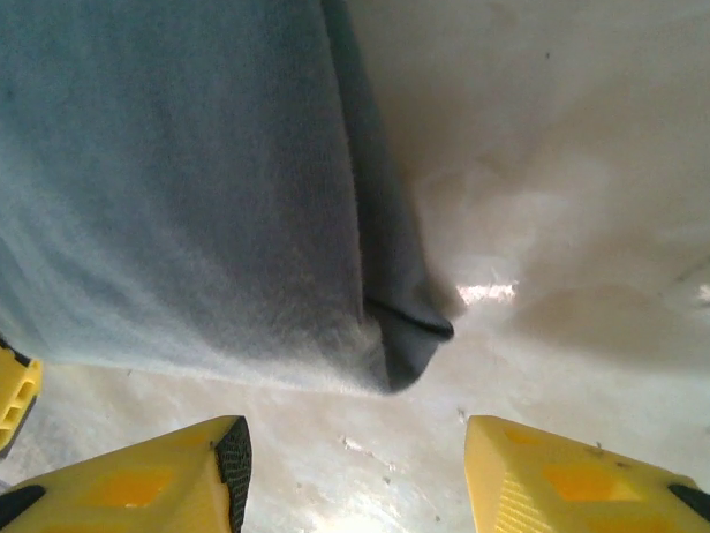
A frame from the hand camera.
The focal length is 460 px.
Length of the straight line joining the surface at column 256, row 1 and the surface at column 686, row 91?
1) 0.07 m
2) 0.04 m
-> 1) 0.07 m
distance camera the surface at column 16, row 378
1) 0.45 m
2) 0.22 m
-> 2) 0.22 m
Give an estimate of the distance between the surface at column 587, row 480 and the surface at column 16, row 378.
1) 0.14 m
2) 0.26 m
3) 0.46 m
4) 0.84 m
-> 2) 0.26 m
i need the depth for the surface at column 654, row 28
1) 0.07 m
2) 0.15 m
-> 1) 0.07 m
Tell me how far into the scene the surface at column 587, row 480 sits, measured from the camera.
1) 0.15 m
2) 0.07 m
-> 2) 0.07 m
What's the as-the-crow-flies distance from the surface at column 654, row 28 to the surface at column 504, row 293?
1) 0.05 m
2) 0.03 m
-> 1) 0.05 m
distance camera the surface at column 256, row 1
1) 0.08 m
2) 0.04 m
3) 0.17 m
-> 1) 0.08 m
